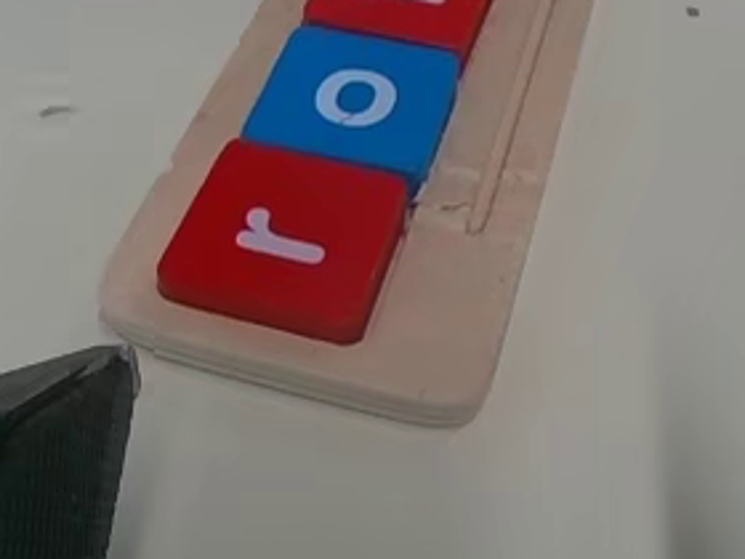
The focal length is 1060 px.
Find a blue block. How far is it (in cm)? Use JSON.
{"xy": [365, 99], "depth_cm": 18.1}
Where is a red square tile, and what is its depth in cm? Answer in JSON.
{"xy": [283, 240], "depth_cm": 15.9}
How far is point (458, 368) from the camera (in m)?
0.155
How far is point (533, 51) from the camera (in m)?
0.203
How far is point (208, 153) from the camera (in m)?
0.179
